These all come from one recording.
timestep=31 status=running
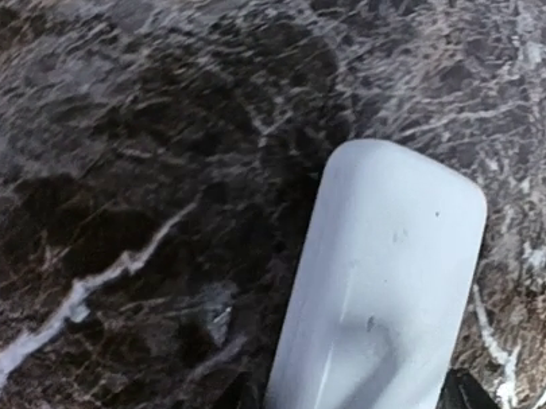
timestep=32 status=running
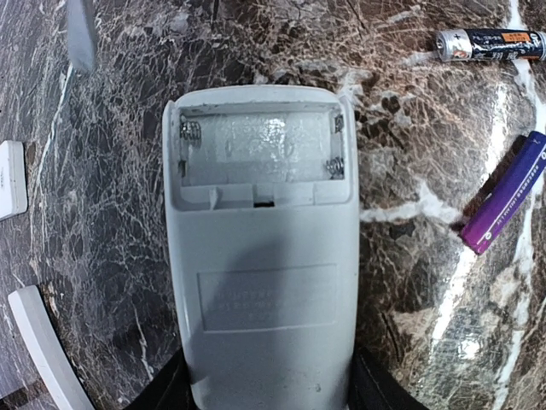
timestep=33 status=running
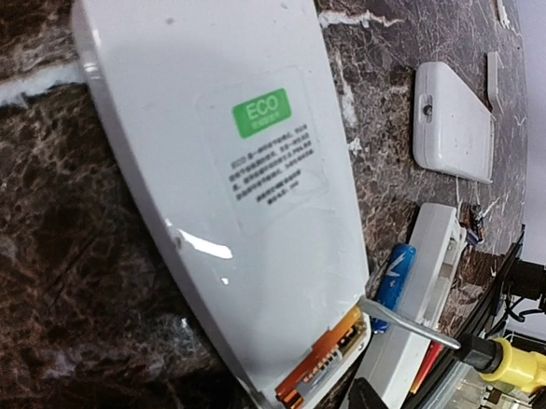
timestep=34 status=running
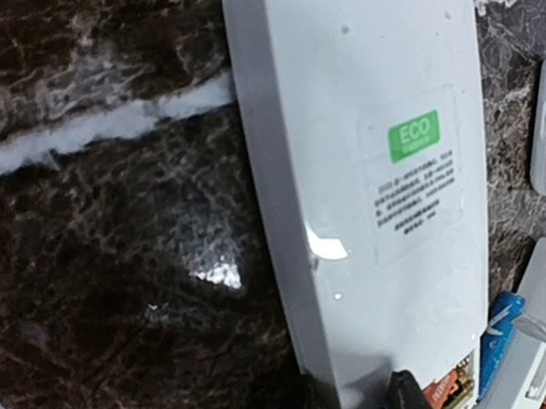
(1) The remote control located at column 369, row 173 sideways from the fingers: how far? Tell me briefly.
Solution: 0.2 cm to the right or so.
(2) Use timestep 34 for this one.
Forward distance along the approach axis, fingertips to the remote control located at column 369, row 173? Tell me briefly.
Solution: Close to 0.9 cm.
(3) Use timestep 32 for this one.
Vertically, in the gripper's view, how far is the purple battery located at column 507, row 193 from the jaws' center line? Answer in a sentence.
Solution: The purple battery located at column 507, row 193 is 6.4 cm up.
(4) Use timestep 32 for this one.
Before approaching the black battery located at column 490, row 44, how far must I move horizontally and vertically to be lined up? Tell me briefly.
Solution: Roughly 6.6 cm to the right and 10.7 cm up.
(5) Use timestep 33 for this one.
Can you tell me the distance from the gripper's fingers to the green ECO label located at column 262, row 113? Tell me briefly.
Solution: 8.3 cm in a straight line.
